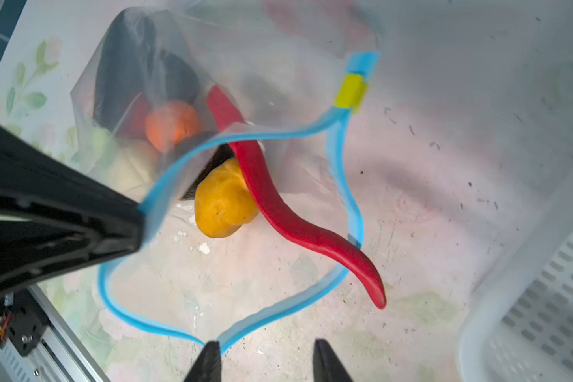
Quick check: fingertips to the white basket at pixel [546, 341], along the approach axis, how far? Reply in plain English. The remaining forward travel before the fingers are even with the white basket at pixel [546, 341] is 0.086 m.
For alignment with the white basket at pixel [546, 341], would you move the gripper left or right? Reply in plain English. Relative to my fingers, the white basket at pixel [546, 341] is on my right.
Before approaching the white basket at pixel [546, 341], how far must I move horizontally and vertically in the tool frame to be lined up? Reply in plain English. In the gripper's frame, pointing the fingers straight at the white basket at pixel [546, 341] calls for a shift of 0.240 m right and 0.110 m down.
